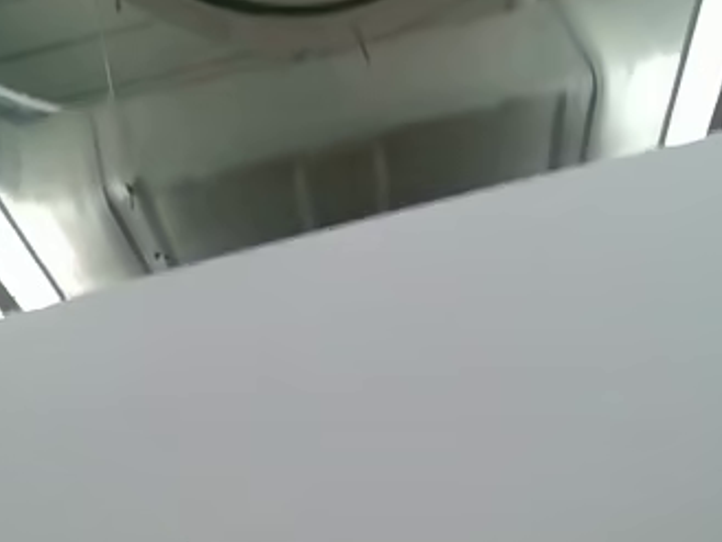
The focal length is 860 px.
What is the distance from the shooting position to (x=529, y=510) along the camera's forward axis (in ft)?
1.77

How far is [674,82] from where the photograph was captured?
225.4 cm

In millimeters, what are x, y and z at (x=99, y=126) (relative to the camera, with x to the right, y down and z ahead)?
(-721, -396, 2398)

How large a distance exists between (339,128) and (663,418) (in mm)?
1843

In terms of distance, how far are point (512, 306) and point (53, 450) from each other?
1.144 ft

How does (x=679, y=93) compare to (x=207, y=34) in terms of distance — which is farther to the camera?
(x=679, y=93)

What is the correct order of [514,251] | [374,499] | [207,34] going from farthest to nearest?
[207,34], [514,251], [374,499]

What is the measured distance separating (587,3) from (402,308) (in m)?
2.08

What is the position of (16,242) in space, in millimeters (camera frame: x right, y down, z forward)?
(-886, -72, 2196)

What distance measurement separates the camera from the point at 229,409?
603 millimetres

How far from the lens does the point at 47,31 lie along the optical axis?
7.644 ft

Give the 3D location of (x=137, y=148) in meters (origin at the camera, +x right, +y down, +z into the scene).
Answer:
(-0.604, -0.328, 2.343)

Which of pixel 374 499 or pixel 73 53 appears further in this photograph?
pixel 73 53

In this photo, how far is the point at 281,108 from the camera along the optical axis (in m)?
2.37

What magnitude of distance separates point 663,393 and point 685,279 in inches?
3.80

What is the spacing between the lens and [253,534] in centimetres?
54.6

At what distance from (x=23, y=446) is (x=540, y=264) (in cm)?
40.4

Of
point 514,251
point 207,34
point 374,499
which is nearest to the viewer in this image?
point 374,499

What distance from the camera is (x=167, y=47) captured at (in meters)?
2.43

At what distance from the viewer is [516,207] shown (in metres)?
0.68

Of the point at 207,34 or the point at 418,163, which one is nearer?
the point at 207,34

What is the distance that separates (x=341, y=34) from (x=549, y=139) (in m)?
0.83

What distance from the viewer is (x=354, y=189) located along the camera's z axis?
249.6 cm
